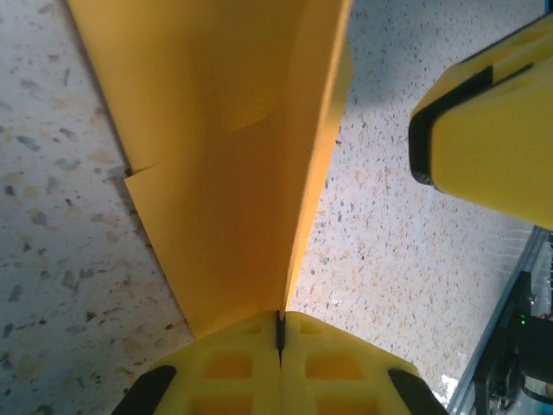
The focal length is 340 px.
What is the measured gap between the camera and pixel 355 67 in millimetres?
140

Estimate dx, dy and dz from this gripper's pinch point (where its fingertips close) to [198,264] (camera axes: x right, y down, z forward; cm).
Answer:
(-2.3, -1.8, -0.1)

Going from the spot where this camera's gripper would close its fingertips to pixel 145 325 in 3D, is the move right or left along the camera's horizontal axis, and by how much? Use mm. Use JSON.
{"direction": "left", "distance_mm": 34}

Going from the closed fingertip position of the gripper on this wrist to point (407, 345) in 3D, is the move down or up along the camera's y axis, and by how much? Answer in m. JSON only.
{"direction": "down", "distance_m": 0.047}

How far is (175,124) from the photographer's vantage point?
0.277 feet

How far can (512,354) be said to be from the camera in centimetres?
34.3

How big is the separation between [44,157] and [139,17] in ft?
0.123

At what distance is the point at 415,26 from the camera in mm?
175

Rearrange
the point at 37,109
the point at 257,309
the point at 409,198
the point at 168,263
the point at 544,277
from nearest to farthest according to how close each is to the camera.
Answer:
the point at 37,109 → the point at 168,263 → the point at 257,309 → the point at 409,198 → the point at 544,277

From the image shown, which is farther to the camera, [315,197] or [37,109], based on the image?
[315,197]

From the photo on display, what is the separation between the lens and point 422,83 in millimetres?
186

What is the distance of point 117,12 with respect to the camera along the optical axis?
0.072m

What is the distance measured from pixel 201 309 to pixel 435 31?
0.201 m

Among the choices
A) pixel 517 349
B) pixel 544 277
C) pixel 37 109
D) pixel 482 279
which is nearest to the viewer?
pixel 37 109

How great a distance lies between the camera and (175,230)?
0.285ft

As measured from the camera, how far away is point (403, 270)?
0.184 metres

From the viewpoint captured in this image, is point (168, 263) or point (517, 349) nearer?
point (168, 263)

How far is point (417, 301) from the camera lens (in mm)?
202

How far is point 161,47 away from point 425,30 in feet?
0.534

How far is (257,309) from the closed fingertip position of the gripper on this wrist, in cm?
1.6

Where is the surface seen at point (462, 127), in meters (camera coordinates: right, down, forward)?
(0.034, -0.014, 0.060)

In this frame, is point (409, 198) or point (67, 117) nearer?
point (67, 117)

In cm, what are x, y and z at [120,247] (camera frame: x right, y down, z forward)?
(-3.6, 0.9, 7.8)

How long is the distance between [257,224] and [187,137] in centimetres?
3.4

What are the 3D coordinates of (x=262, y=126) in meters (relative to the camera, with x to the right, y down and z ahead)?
(-0.004, -0.025, 0.105)

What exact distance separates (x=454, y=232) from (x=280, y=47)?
194mm
